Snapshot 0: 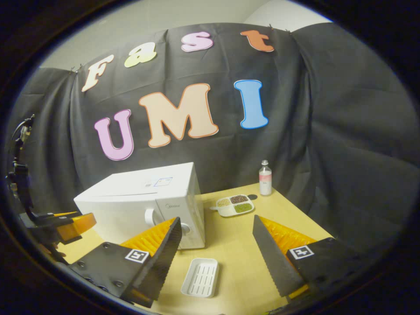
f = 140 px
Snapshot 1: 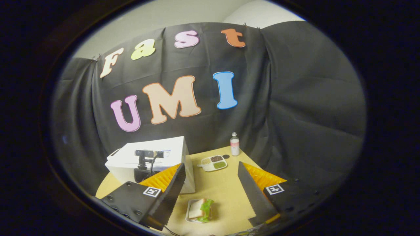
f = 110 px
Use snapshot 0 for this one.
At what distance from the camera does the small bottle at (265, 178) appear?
Looking through the camera, the small bottle at (265, 178) is about 23.7 inches away.
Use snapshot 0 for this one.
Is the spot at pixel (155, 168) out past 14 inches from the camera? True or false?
True
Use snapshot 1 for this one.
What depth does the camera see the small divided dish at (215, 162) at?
Relative to the camera, the small divided dish at (215, 162) sits at a depth of 25.4 inches.
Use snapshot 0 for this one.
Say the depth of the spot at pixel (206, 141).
The spot at pixel (206, 141) has a depth from the camera of 27.8 inches.
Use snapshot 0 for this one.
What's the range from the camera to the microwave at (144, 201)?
The z-distance from the camera to the microwave at (144, 201) is 12.0 inches.
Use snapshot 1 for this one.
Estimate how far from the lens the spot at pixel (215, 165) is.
In camera coordinates, the spot at pixel (215, 165) has a depth of 24.4 inches.
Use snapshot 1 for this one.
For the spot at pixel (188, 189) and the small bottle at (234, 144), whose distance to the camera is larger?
Comparing the spot at pixel (188, 189) with the small bottle at (234, 144), the object at greater depth is the small bottle at (234, 144).
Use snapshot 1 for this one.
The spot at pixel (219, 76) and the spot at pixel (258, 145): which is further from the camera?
Looking at the spot at pixel (219, 76) and the spot at pixel (258, 145), the one further back is the spot at pixel (258, 145).
